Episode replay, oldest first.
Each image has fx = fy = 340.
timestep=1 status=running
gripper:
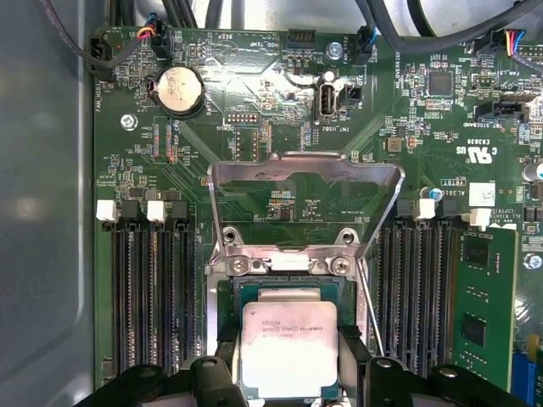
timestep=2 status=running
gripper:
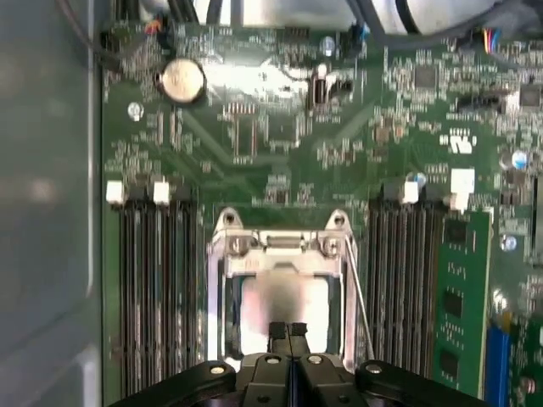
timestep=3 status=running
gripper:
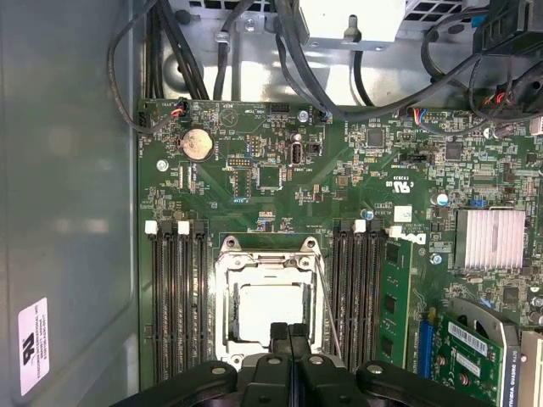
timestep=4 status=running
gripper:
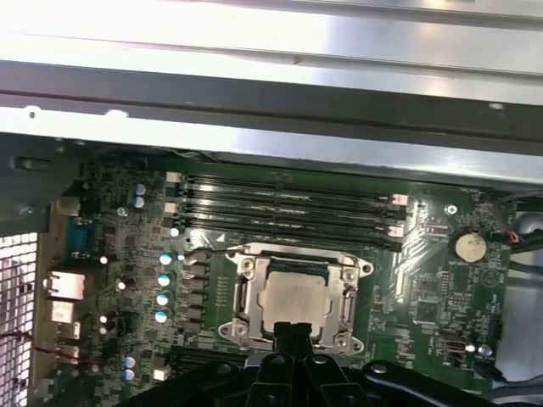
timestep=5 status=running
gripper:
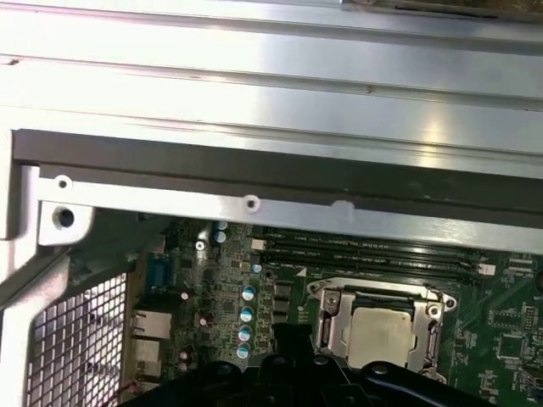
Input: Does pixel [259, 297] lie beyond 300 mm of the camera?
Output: No
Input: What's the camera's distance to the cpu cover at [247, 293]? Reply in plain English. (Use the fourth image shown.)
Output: I'd say 232 mm.
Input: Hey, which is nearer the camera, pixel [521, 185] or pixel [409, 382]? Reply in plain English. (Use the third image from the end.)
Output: Pixel [409, 382] is closest.
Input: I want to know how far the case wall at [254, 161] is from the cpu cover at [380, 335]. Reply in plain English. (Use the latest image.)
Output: roughly 190 mm
